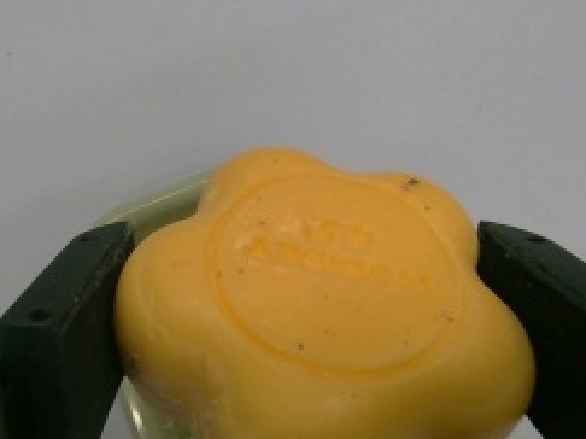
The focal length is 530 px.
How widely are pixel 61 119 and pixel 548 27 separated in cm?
22.9

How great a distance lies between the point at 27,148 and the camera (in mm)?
209

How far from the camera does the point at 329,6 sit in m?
0.26

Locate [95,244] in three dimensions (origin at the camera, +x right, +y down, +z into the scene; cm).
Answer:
(-3.2, 0.4, 8.3)

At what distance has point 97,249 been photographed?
0.08 metres

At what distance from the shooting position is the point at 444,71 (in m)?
0.24

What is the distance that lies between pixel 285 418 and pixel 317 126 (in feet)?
0.57

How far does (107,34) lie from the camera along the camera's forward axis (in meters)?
0.24

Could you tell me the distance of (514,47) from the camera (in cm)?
25.3

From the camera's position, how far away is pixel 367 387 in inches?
2.55

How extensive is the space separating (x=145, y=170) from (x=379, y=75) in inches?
4.41

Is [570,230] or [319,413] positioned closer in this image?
[319,413]

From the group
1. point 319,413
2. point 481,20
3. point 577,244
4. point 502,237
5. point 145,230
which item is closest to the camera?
point 319,413

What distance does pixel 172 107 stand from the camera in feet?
0.73

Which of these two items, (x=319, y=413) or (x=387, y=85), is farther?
(x=387, y=85)

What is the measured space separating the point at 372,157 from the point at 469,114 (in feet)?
0.16

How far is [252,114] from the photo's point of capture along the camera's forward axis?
0.23 m

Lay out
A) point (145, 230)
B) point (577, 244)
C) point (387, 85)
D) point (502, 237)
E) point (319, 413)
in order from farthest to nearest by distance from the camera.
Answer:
point (387, 85)
point (577, 244)
point (145, 230)
point (502, 237)
point (319, 413)

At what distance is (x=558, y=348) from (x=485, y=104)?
0.18 metres

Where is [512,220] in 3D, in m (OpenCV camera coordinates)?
(0.086, 0.001, 0.214)

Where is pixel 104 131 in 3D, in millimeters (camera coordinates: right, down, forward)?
(-80, -37, 216)

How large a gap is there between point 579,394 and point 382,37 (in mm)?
207

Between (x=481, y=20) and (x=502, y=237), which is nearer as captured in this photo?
(x=502, y=237)
